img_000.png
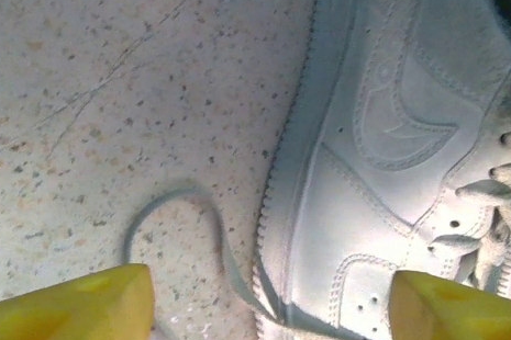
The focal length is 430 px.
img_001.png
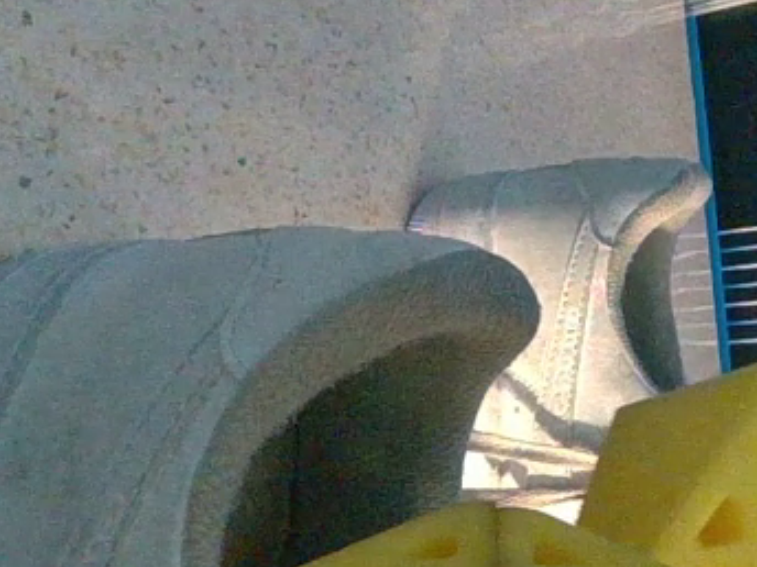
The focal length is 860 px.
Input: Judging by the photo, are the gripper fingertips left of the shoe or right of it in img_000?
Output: left
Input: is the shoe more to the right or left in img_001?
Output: left
